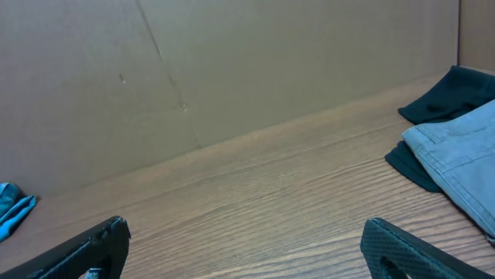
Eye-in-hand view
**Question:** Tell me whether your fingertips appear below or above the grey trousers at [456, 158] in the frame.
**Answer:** In the frame, the fingertips are below the grey trousers at [456, 158].

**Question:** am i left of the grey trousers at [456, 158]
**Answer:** Yes

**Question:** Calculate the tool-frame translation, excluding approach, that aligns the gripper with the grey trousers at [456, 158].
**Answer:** You'd move 262 mm right and 80 mm down.

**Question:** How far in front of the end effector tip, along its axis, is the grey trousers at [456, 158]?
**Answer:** 202 mm along the approach axis.

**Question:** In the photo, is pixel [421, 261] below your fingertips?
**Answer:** Yes.

